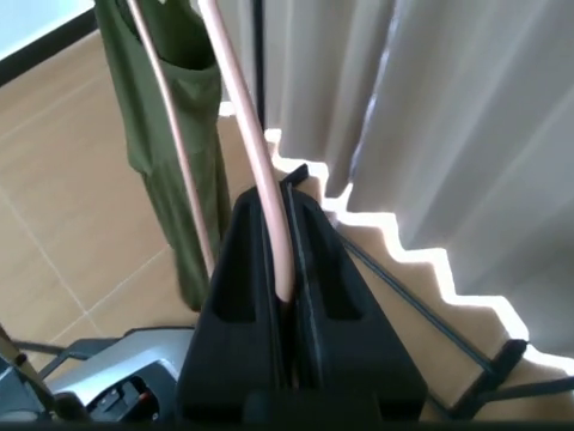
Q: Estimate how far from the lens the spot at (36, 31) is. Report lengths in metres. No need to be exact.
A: 1.47
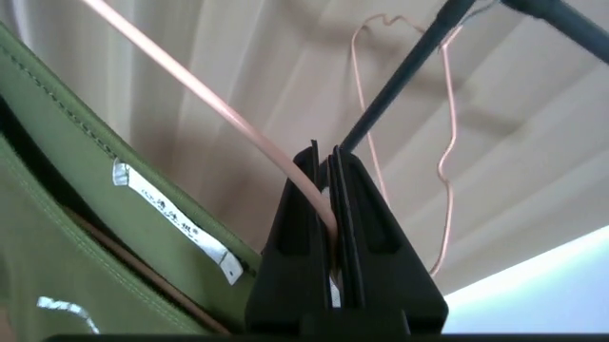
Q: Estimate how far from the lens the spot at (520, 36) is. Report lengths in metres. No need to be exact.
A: 0.52
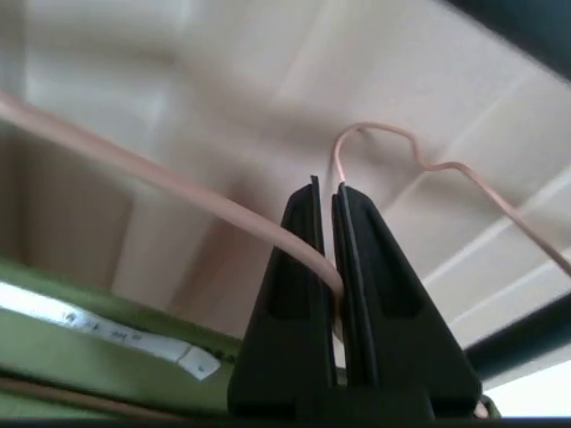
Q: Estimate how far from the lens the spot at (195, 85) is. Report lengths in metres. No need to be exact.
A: 0.28
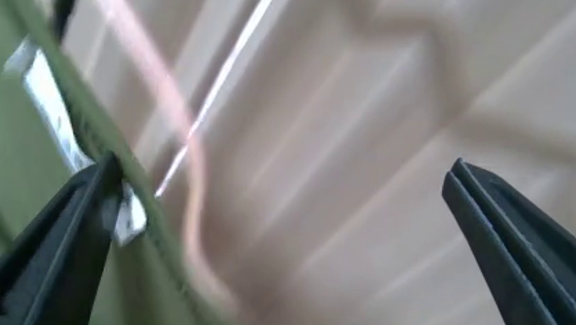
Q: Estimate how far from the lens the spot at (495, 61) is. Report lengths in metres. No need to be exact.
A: 0.47
